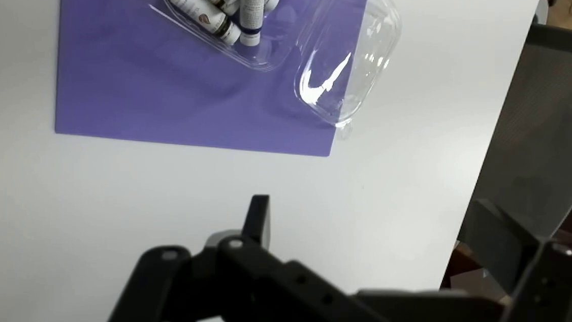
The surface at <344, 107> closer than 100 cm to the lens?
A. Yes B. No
A.

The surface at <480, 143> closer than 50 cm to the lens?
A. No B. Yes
A.

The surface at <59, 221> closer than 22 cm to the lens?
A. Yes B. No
B.

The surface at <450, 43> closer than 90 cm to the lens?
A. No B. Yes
B.

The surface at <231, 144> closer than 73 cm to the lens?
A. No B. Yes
B.

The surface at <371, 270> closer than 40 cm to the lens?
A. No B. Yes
A.

